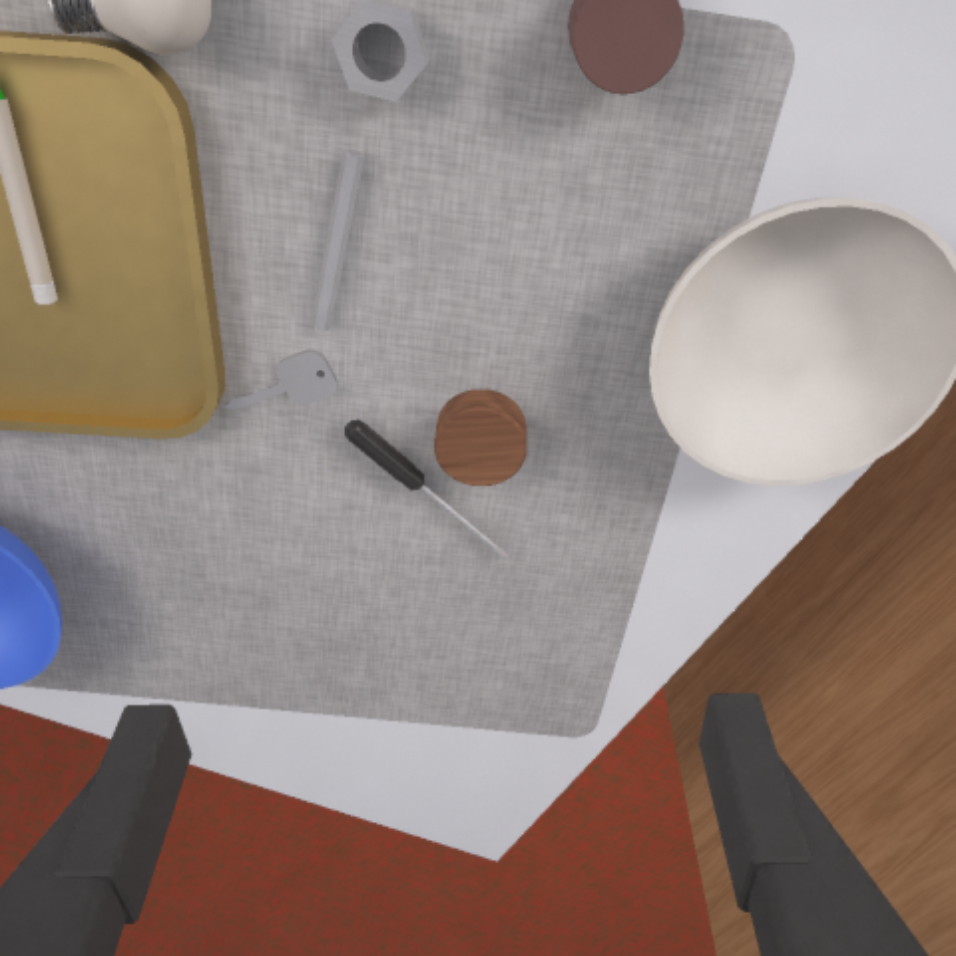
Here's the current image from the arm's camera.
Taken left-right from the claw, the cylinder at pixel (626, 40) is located 6.0 cm right.
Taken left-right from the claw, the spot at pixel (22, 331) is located 21.6 cm left.
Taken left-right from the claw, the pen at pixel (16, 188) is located 19.2 cm left.
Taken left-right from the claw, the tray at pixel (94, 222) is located 16.7 cm left.
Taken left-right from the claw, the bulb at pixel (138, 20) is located 11.7 cm left.
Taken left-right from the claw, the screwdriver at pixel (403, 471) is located 3.7 cm left.
